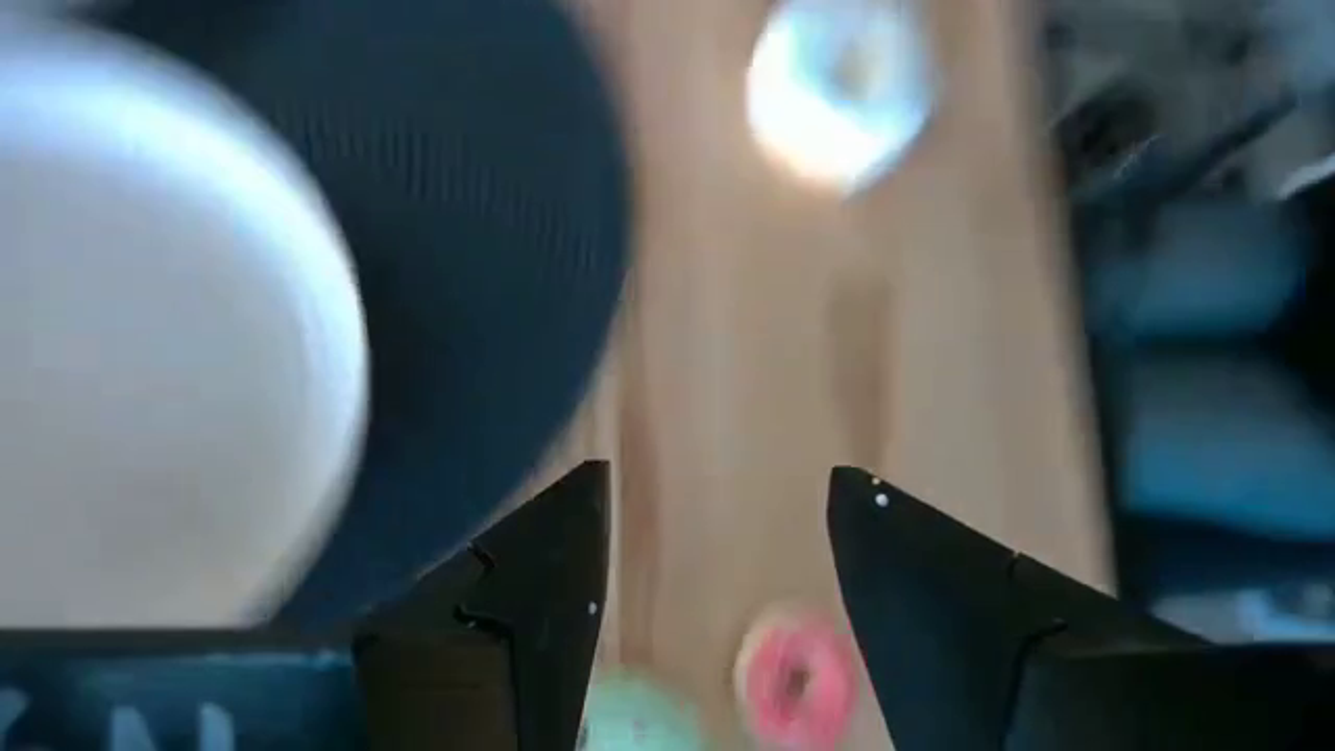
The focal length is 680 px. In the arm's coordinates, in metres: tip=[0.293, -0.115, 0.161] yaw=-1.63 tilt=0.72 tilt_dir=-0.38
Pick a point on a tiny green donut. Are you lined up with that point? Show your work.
Tiny green donut: at (637, 718)
Where the gripper would land if lowered vertically: (589, 561)
Error right in the picture ≈ 0.016 m
Error up in the picture ≈ -0.052 m
Picture right, in the arm's axes = (cos(yaw), sin(yaw)) = (cos(-1.63), sin(-1.63)) = (-0.059, -0.998)
Picture up, in the arm's axes = (-sin(yaw), cos(yaw)) = (0.998, -0.059)
Move = error right × picture right + error up × picture up = 0.016 × (-0.059, -0.998) + (-0.052) × (0.998, -0.059) = (-0.053, -0.013) m
Target = tip + move = (0.293, -0.115) + (-0.053, -0.013) = (0.240, -0.128) m
Distance to move = √((-0.053)² + (-0.013)²) = 0.055 m
Lined up (within 0.02 m)? 0.055 ≥ 0.02, so no
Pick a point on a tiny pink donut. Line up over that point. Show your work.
Tiny pink donut: at (795, 681)
Where the gripper would land if lowered vertically: (589, 561)
Error right in the picture ≈ 0.076 m
Error up in the picture ≈ -0.042 m
Picture right, in the arm's axes = (cos(yaw), sin(yaw)) = (cos(-1.63), sin(-1.63)) = (-0.059, -0.998)
Picture up, in the arm's axes = (-sin(yaw), cos(yaw)) = (0.998, -0.059)
Move = error right × picture right + error up × picture up = 0.076 × (-0.059, -0.998) + (-0.042) × (0.998, -0.059) = (-0.046, -0.073) m
Target = tip + move = (0.293, -0.115) + (-0.046, -0.073) = (0.247, -0.188) m
Distance to move = √((-0.046)² + (-0.073)²) = 0.086 m
Already lined up (within 0.02 m)? 0.086 ≥ 0.02, so no
